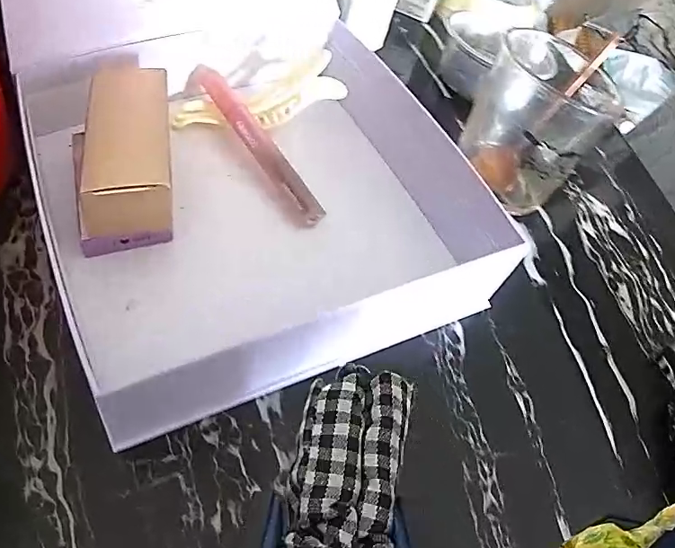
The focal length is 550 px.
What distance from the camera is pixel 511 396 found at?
291mm

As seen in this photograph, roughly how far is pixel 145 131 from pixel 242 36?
0.409 ft

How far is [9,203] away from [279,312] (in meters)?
0.18

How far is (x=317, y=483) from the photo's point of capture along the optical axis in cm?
10.8

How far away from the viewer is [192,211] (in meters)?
0.31

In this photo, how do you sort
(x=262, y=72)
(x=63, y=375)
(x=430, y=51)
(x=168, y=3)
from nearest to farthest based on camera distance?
(x=63, y=375), (x=168, y=3), (x=262, y=72), (x=430, y=51)

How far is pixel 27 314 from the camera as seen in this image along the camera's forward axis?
255 millimetres

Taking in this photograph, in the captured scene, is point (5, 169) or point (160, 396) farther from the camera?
point (5, 169)

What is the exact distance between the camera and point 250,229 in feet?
1.02

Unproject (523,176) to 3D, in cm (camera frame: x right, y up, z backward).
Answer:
(11.8, 6.5, -33.8)

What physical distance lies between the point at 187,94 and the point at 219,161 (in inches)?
2.76

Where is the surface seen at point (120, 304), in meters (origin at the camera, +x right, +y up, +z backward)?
(-0.110, -0.013, -0.266)

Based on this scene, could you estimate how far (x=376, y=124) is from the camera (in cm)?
36.8

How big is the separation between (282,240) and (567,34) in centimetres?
206.2

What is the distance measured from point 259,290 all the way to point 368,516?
196mm

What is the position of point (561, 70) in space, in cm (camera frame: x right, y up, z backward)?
(15.1, 14.4, -34.0)

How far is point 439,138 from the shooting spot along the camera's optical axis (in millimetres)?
320

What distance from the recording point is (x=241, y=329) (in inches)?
10.83

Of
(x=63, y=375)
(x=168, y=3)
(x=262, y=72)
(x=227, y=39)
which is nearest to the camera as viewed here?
(x=63, y=375)

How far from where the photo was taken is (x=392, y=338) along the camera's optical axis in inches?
11.26

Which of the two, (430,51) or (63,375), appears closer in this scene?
(63,375)

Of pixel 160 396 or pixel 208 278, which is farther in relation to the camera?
pixel 208 278

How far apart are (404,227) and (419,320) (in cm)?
7.7
